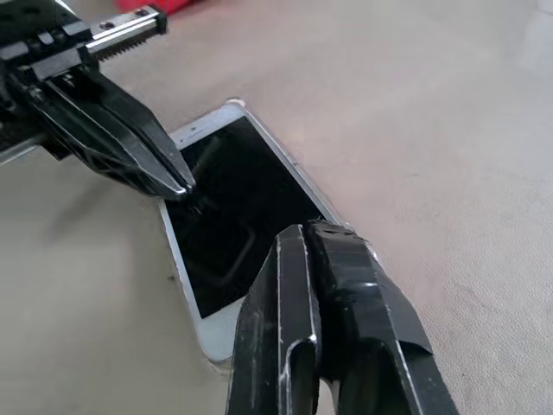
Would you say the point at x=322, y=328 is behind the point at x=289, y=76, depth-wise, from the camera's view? no
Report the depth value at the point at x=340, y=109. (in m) 0.17 m
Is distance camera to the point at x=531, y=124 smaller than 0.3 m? yes
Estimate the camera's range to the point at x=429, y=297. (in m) 0.11 m
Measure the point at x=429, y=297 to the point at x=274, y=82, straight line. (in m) 0.15 m
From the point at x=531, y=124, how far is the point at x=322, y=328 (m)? 0.13 m
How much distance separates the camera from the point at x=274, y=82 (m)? 0.20 m
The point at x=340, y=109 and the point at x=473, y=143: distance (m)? 0.06 m
